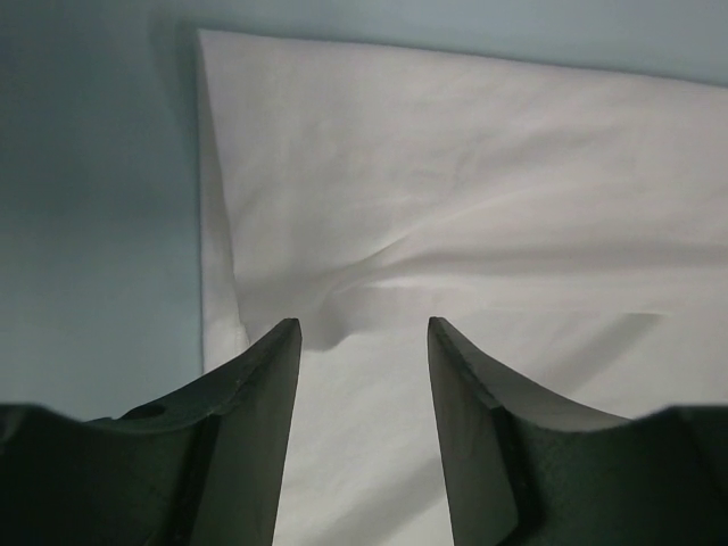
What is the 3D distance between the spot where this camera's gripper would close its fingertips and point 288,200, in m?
0.064

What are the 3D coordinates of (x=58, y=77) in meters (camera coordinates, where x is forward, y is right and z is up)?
(0.145, -0.100, 0.064)

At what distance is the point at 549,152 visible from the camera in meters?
0.211

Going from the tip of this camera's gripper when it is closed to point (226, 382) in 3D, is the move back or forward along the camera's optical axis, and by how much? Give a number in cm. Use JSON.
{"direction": "back", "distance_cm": 5.9}

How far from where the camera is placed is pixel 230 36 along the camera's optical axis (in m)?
0.153

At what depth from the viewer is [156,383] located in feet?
0.655

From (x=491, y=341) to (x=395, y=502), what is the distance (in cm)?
11.9

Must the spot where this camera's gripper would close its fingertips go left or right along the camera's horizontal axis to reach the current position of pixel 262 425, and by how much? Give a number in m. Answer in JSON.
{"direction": "left", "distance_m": 0.020}

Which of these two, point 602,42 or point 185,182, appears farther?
point 602,42

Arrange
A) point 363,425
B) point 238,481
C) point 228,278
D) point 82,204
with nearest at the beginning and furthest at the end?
point 238,481 → point 82,204 → point 228,278 → point 363,425

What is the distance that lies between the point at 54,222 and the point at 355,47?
129 mm

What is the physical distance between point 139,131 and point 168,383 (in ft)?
0.363

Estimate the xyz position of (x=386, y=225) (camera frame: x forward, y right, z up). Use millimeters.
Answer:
(200, 10, 21)

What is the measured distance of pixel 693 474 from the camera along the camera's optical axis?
0.034 m

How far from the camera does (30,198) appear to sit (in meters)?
0.156

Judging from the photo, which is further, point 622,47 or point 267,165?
point 622,47

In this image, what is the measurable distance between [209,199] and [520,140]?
0.461 feet

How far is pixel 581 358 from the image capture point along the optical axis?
0.277 meters

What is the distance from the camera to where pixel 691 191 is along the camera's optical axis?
25.0 centimetres

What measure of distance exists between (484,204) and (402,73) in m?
0.073

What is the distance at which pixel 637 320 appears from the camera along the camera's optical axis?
279mm

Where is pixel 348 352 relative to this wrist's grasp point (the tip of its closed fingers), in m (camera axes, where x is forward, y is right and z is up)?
(0.074, -0.006, -0.022)

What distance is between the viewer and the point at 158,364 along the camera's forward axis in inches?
7.73

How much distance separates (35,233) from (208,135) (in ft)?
0.237

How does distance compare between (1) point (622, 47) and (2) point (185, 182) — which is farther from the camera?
(1) point (622, 47)

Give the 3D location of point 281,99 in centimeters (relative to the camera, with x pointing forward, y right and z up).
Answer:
(16.6, -3.1, 6.5)

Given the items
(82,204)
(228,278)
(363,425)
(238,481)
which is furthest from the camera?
(363,425)
